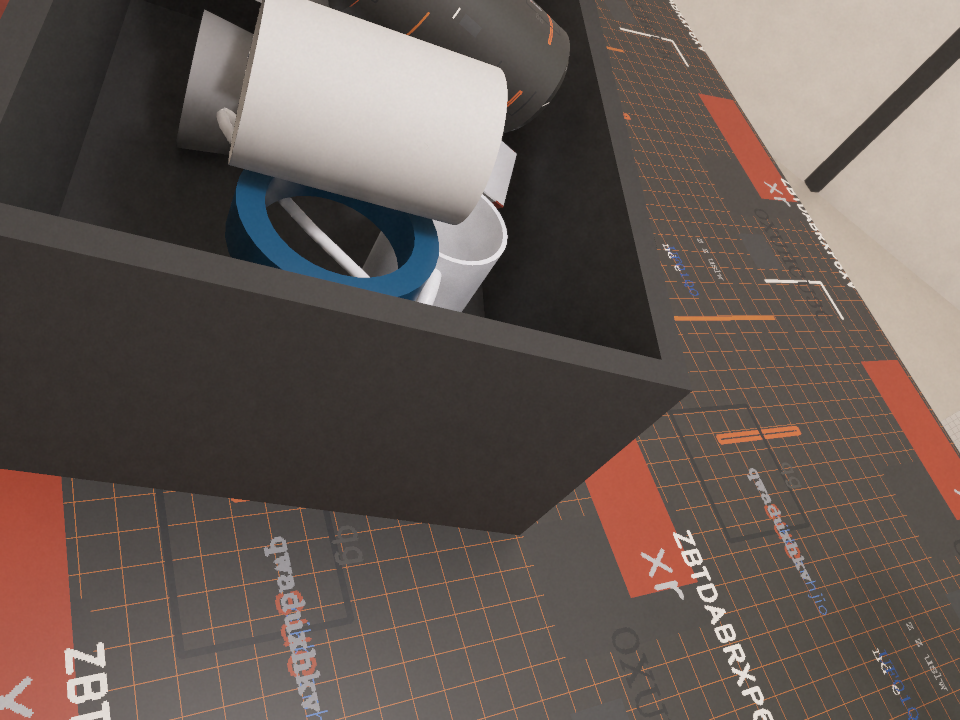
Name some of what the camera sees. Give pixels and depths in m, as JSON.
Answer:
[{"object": "mug", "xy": [367, 112], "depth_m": 0.346}]

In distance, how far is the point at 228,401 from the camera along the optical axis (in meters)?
0.345

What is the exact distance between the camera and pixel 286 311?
298 mm

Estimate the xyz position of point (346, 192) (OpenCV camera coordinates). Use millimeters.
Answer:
(-63, -79, 378)

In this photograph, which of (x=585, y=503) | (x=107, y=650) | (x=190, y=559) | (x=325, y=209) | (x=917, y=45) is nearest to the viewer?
(x=107, y=650)

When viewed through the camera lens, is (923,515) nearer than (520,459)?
No

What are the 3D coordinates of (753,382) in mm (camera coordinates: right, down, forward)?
(225, 19, 664)

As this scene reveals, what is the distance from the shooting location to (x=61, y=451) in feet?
1.218

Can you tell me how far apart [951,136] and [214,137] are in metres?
2.137

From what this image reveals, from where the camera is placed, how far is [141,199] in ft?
1.635

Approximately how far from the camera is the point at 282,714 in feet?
1.229

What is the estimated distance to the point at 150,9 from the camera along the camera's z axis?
597mm

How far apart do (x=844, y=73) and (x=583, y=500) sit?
2018 millimetres

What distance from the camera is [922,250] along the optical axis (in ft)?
7.425

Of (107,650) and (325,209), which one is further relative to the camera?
(325,209)

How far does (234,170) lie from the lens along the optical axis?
54.4 cm

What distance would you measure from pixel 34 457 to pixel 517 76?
31.0 centimetres

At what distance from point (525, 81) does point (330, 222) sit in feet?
0.590
